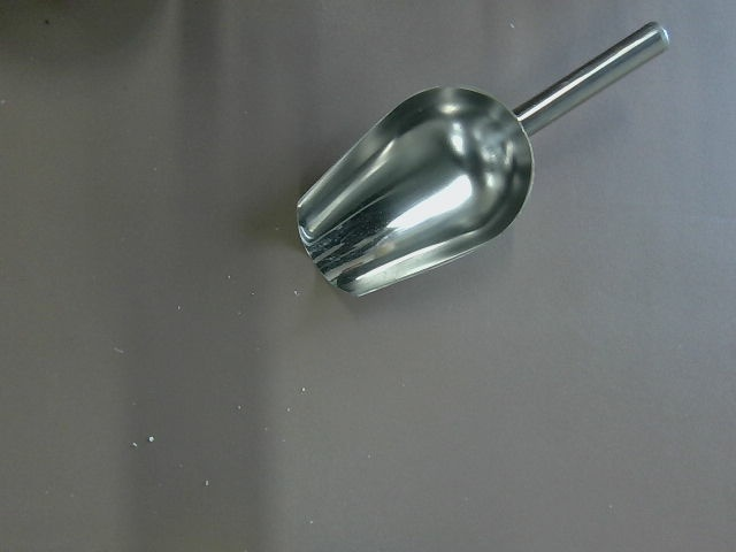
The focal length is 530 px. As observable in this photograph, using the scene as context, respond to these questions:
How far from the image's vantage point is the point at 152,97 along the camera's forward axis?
34.2cm

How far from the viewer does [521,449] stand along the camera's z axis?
35.3cm

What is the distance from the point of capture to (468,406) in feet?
1.153

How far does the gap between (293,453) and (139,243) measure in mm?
169

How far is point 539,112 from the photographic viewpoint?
309 millimetres

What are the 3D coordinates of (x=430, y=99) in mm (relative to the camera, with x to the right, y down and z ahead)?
(36, -104, 315)

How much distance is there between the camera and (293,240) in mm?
347

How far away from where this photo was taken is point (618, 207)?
0.354m

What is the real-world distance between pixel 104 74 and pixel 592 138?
32.1 cm

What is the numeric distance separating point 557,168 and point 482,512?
0.233 meters

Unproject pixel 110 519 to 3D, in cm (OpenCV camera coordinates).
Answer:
(-16.7, 15.9, 34.3)

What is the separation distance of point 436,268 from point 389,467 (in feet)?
0.441

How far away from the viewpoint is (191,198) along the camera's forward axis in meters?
0.344

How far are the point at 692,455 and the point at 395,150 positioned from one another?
0.285 meters

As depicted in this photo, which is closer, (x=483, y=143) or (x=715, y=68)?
(x=483, y=143)

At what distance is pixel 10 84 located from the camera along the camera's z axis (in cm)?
33.9

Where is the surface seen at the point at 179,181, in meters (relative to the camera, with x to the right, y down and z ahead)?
(-0.122, -0.060, 0.343)

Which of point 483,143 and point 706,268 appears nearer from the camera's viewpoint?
point 483,143

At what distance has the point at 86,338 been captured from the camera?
1.121 feet

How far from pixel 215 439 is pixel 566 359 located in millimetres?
236

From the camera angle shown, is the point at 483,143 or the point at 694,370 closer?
the point at 483,143
